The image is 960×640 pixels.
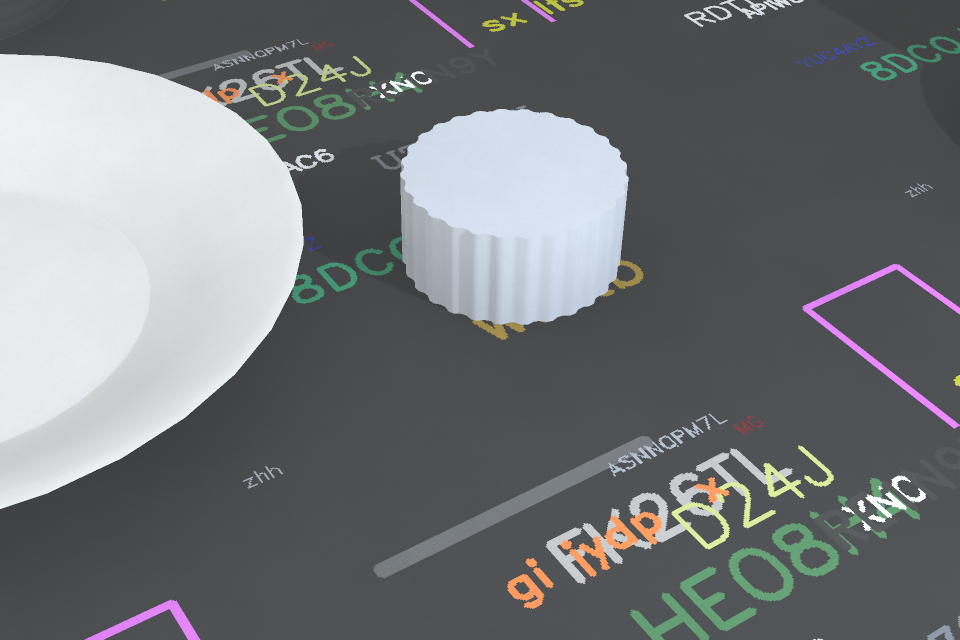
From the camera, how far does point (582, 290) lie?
0.36m

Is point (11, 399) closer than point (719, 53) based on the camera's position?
Yes

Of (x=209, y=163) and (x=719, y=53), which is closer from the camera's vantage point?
(x=209, y=163)

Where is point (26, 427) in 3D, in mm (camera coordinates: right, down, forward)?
(-103, 24, 319)

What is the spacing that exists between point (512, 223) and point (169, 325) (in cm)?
8.7

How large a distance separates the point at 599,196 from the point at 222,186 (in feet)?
0.33

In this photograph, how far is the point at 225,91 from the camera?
438 millimetres

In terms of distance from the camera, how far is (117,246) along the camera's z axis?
37.1 cm

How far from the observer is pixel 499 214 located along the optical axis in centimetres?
34.5

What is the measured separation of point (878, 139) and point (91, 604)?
26.6 centimetres

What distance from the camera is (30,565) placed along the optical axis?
11.58 inches

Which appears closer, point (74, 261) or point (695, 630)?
point (695, 630)

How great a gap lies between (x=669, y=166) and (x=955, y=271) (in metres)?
0.09

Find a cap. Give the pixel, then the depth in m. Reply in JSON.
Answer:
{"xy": [512, 215], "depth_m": 0.345}

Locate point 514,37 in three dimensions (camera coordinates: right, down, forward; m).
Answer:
(0.011, -0.094, 0.467)

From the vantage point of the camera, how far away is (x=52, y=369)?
13.16 inches

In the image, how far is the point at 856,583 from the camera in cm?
29.4

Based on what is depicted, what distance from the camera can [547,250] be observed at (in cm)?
34.2
